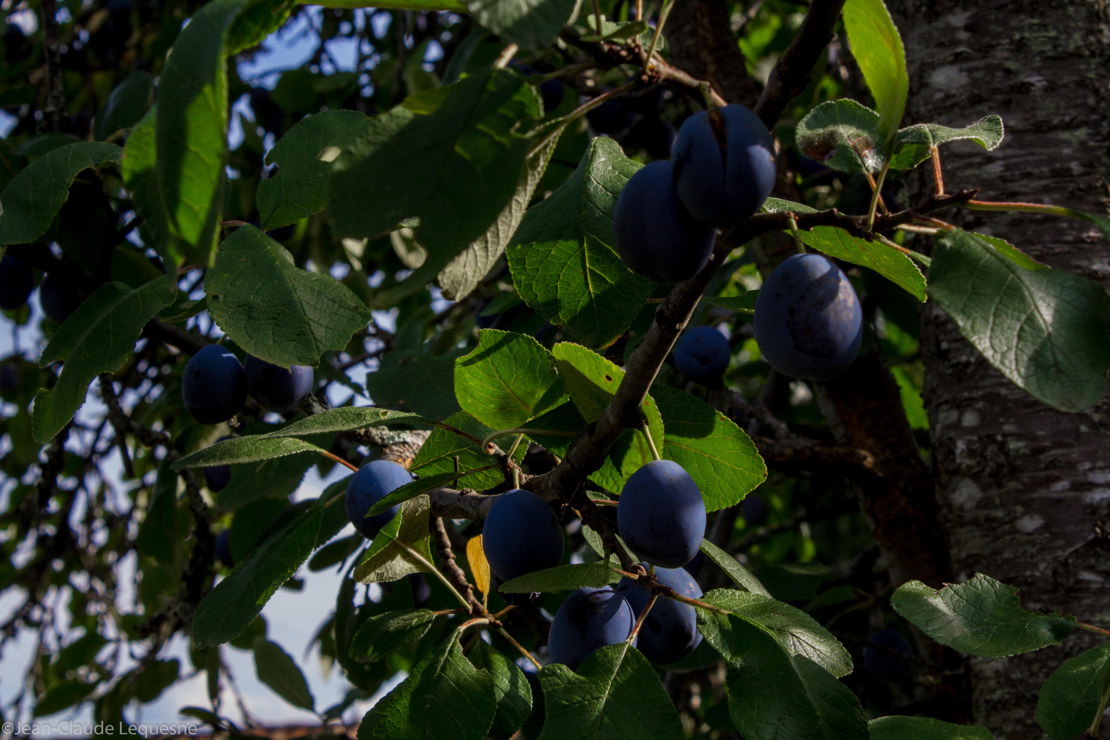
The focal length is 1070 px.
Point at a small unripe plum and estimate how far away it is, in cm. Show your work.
Position in the image: (808, 318)
Opposite edges: (800, 254), (816, 379)
Size in the image = √((816 - 800)² + (379 - 254)²) = 126 px
True size ≈ 3.3 cm
Distance from the camera = focal length · true size / size in the image = 1070 · 3.3 / 126 = 28.0 cm
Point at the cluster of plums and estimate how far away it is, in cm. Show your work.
Position in the image: (695, 194)
Opposite edges: (628, 267), (759, 121)
Size in the image = √((759 - 628)² + (267 - 121)²) = 196 px
True size ≈ 4.7 cm
Distance from the camera = focal length · true size / size in the image = 1070 · 4.7 / 196 = 25.7 cm
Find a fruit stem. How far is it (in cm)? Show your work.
Position in the image: (434, 573)
Opposite edges: (394, 538), (471, 607)
Size in the image = √((471 - 394)² + (607 - 538)²) = 103 px
True size ≈ 3.5 cm
Distance from the camera = focal length · true size / size in the image = 1070 · 3.5 / 103 = 36.4 cm
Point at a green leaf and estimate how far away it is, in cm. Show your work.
Position in the image: (581, 252)
Opposite edges: (576, 336), (594, 139)
Size in the image = √((594 - 576)² + (336 - 139)²) = 198 px
True size ≈ 6.1 cm
Distance from the camera = focal length · true size / size in the image = 1070 · 6.1 / 198 = 33.0 cm
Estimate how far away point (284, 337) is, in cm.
33.9
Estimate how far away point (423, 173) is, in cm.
23.8
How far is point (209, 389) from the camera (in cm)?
43.4
